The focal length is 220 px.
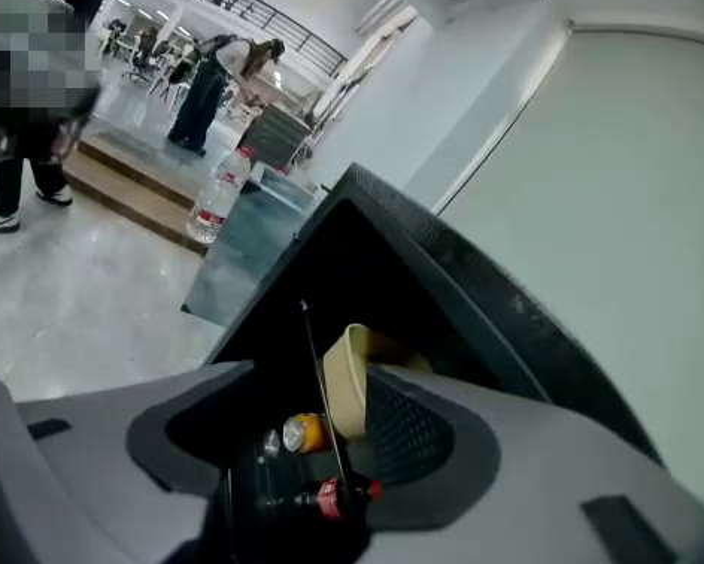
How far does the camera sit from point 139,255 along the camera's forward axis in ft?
3.218

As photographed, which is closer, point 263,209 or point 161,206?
point 263,209

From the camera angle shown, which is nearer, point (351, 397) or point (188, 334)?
point (351, 397)

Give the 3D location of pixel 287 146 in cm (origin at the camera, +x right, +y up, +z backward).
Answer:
(-58.5, 127.8, -183.9)

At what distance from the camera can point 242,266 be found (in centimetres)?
94.5

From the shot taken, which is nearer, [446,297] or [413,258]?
[446,297]

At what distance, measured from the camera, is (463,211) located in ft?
2.992

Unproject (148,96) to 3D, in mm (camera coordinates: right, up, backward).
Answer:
(-3421, 3209, -2130)

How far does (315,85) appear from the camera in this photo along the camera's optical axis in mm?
4214

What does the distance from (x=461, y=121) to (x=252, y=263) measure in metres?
1.108

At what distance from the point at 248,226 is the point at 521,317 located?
0.919 m

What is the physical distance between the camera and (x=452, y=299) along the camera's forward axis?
0.113 metres

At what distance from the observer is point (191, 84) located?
1.315 metres

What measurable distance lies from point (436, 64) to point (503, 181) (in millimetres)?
1045

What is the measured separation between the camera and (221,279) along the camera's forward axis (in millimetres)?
966

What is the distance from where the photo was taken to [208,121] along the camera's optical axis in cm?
169.7

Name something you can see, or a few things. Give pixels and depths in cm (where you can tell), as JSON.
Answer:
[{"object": "container", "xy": [348, 372], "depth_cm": 19.3}, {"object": "red bottle", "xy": [334, 493]}]

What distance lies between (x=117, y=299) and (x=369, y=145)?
1.753 m
